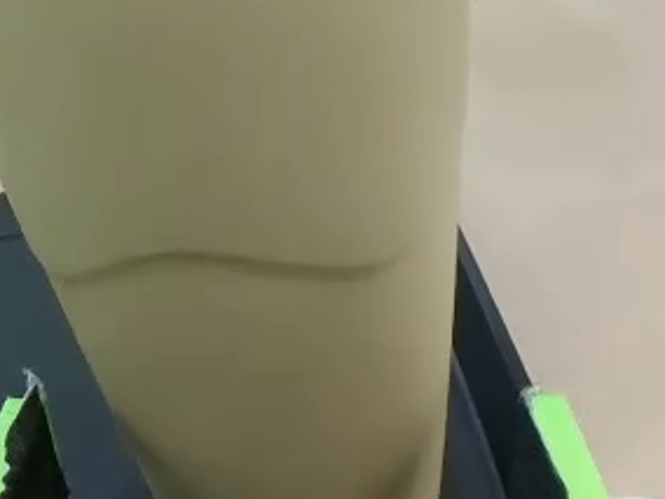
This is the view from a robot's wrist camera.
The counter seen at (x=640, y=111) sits 366 millimeters from the camera.
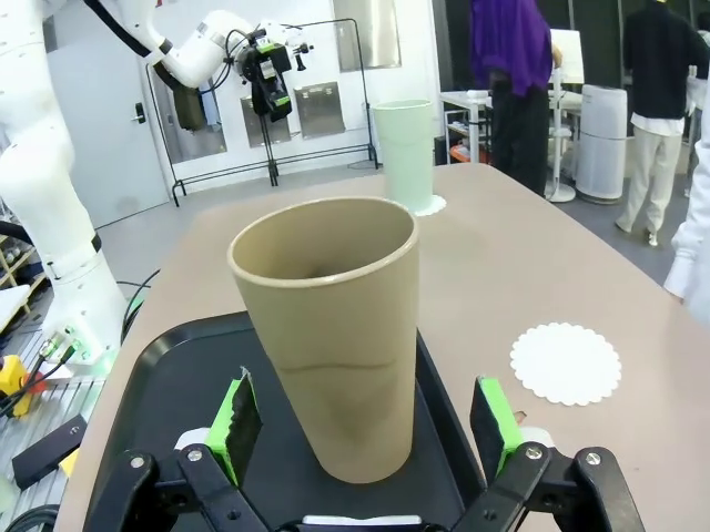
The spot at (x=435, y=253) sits 475 millimeters from the camera.
